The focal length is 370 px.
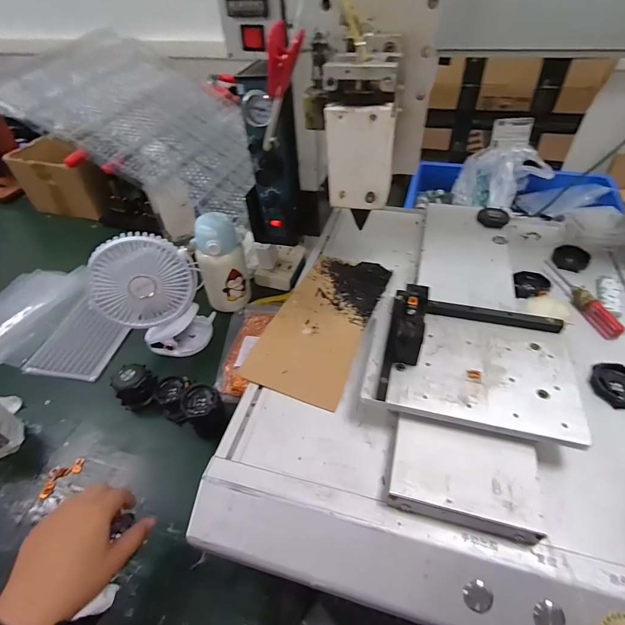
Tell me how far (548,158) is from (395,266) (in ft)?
1.874

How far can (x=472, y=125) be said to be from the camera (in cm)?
83.3

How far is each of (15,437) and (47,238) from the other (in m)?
0.779

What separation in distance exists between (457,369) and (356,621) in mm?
276

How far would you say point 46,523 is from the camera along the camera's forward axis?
329 mm

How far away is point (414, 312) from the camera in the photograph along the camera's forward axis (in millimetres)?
356

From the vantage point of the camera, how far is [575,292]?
47.2cm

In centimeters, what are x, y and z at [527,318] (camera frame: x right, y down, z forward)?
(23.1, 0.7, 39.4)

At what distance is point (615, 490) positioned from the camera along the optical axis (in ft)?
1.044

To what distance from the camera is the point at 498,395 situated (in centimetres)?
34.3

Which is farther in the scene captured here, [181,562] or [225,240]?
[225,240]

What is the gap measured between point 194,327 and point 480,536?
53.5cm

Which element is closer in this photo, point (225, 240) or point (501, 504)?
point (501, 504)

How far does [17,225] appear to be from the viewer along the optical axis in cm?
107.4

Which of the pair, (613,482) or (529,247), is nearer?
(613,482)

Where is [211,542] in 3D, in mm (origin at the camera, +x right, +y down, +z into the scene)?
(-89, 203, 323)

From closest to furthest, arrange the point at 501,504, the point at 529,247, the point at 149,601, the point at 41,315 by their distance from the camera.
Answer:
the point at 501,504, the point at 149,601, the point at 529,247, the point at 41,315

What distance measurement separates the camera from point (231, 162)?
0.677 meters

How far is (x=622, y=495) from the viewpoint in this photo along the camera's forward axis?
0.316 meters

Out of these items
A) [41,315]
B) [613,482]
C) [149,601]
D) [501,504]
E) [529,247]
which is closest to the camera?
[501,504]

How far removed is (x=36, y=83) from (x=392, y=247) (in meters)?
0.626

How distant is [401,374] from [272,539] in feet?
0.618

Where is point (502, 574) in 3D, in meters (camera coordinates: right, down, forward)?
(0.149, 0.204, 0.283)
